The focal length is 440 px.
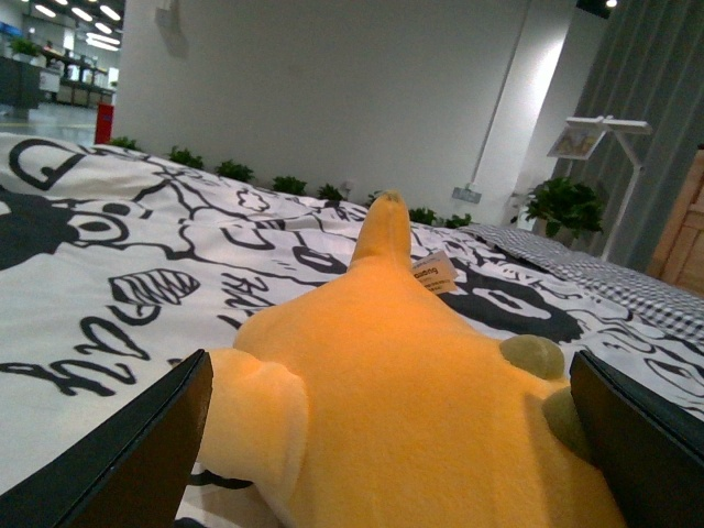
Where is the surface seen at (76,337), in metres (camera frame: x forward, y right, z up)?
(0.285, -0.182, -0.045)

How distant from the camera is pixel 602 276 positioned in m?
1.094

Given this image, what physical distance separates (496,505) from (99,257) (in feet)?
1.489

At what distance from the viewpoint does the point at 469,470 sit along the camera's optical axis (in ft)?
0.340

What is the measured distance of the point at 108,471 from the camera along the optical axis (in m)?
0.064

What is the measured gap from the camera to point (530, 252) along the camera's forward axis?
4.286ft

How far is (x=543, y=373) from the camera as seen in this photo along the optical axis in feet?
0.387

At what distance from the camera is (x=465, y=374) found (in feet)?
0.404

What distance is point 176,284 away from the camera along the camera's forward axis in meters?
0.428

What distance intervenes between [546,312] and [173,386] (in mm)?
718

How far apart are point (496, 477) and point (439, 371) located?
0.035 m

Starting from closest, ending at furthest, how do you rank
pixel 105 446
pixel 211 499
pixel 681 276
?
pixel 105 446, pixel 211 499, pixel 681 276

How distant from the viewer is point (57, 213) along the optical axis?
0.532 m

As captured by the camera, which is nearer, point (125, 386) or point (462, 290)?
point (125, 386)

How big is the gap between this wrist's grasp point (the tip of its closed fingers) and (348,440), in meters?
0.038

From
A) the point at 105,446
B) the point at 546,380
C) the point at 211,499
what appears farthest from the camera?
the point at 211,499

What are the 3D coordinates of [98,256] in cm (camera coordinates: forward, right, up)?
(43.9, -25.7, 1.1)

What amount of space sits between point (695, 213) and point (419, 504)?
214.8 cm

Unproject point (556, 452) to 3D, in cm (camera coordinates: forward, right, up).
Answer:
(9.9, 4.6, -4.2)

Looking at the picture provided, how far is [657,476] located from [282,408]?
101 millimetres

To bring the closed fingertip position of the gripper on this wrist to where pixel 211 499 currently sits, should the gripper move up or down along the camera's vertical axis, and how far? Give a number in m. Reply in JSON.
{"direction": "down", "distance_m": 0.080}

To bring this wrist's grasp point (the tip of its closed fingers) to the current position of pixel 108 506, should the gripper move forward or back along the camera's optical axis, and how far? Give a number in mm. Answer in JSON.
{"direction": "back", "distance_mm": 36}

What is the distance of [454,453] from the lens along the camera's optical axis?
0.108 metres

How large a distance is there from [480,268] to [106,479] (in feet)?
3.107

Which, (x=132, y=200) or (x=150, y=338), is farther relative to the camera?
(x=132, y=200)

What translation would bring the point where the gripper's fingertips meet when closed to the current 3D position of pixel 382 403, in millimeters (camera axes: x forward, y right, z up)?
(28, 1, -17)

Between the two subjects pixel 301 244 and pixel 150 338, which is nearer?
pixel 150 338
